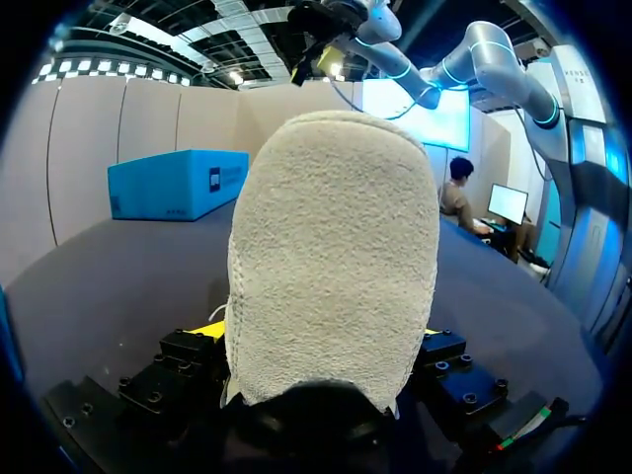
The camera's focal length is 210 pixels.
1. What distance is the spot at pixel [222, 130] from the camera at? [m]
Around 2.180 m.
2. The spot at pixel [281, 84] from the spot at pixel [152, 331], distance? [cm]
Around 273.7 cm.
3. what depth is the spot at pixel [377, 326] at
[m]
Around 0.050 m.
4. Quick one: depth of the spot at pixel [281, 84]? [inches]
Around 78.2 in.
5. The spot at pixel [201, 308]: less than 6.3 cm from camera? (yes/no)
No.
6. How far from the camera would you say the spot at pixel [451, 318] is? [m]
Around 0.153 m.
